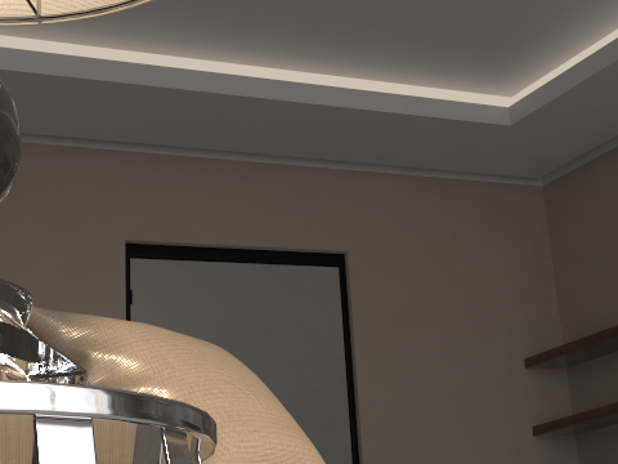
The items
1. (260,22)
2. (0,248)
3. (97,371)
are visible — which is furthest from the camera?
(0,248)

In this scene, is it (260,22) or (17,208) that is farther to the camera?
(17,208)

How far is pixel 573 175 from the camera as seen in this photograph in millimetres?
5523

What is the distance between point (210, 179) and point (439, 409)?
1.46 m

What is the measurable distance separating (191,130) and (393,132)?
2.85ft

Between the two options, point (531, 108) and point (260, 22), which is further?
point (531, 108)

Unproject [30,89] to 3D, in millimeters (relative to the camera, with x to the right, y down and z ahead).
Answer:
(-1039, -537, 4470)

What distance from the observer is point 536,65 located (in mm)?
4832

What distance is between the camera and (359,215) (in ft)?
17.5

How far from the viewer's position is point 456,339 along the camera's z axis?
5.27m

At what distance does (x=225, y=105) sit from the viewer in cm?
466

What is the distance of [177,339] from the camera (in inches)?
71.8

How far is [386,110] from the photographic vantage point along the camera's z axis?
15.7ft

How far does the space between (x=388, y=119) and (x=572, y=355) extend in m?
1.39

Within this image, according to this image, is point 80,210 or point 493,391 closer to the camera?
point 80,210

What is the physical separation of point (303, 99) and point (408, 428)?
1536mm

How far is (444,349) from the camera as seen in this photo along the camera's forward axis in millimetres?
5231

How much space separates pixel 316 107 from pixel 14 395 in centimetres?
419

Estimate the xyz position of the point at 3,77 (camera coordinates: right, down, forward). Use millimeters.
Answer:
(-1112, -566, 4372)

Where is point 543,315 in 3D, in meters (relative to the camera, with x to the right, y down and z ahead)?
(1.15, 0.41, 5.47)

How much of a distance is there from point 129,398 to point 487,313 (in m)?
4.85

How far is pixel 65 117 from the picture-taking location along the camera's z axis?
186 inches

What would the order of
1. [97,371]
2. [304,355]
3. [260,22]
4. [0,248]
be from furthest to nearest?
[304,355]
[0,248]
[260,22]
[97,371]
